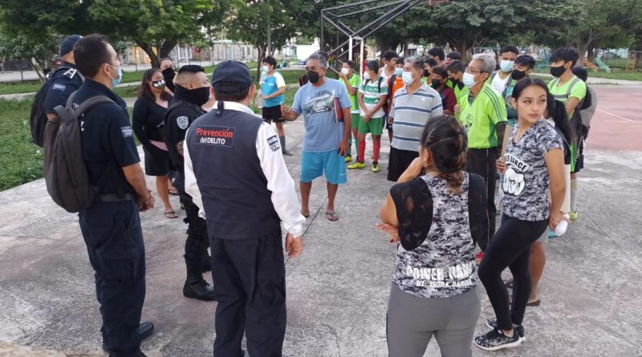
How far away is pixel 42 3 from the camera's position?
48.0 ft

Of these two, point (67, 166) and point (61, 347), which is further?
point (61, 347)

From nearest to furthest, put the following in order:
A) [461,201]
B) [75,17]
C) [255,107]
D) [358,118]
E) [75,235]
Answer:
1. [461,201]
2. [75,235]
3. [358,118]
4. [255,107]
5. [75,17]

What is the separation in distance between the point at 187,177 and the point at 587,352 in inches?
105

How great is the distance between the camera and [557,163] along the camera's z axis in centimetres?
266

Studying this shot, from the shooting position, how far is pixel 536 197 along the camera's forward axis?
278cm

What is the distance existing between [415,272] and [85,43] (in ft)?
7.08

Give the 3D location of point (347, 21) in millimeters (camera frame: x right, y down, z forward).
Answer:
(1434, -8647, 26266)

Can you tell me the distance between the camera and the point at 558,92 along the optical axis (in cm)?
457

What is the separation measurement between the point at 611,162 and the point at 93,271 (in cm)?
784

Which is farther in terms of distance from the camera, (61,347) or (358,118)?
(358,118)

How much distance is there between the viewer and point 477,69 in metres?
4.04

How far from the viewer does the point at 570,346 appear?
120 inches

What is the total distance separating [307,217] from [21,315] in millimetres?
2822

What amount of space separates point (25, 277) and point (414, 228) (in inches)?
141

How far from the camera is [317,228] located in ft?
16.6

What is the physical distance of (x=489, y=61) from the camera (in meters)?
4.05

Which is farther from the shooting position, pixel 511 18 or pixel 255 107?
pixel 511 18

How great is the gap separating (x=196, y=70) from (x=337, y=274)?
1.98 m

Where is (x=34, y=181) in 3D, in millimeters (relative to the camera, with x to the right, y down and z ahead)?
(-4110, 46, 6844)

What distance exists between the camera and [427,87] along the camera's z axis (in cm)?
486

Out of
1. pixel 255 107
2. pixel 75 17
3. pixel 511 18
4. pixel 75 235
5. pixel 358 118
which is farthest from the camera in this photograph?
pixel 511 18

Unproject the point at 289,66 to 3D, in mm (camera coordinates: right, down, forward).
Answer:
(-2998, -10550, 45188)
